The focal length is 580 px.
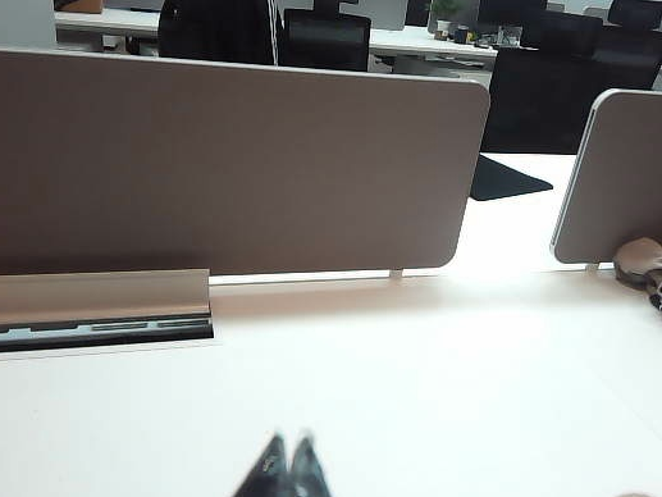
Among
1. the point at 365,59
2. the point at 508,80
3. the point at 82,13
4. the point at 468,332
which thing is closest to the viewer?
the point at 468,332

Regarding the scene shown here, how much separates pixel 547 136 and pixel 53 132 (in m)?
2.30

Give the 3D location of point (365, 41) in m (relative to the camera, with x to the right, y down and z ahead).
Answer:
(0.186, -1.116, 3.093)

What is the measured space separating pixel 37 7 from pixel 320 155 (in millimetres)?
1950

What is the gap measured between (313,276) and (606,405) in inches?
18.72

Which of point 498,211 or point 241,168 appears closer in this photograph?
point 241,168

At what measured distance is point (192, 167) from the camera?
80.5 cm

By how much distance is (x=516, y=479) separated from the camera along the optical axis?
0.63 metres

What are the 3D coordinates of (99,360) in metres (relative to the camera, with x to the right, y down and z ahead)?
(-0.289, 0.140, 0.743)

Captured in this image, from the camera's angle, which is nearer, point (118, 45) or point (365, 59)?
point (365, 59)

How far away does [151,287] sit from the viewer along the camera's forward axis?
0.85 meters

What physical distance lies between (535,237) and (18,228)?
0.95m

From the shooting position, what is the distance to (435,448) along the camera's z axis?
0.66 m

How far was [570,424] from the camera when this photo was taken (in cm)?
71.9

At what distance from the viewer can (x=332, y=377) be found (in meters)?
0.76

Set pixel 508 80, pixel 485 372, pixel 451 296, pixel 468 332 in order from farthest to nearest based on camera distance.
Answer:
pixel 508 80 → pixel 451 296 → pixel 468 332 → pixel 485 372

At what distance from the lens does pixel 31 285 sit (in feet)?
2.63

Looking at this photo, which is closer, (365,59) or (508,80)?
(508,80)

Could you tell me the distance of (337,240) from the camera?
92.7 cm

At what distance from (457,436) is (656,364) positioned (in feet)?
1.23

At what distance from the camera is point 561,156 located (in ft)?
5.91

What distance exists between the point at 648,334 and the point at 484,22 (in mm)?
3958

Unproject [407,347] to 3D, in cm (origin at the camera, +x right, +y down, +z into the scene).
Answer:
(10.9, 14.1, 82.9)
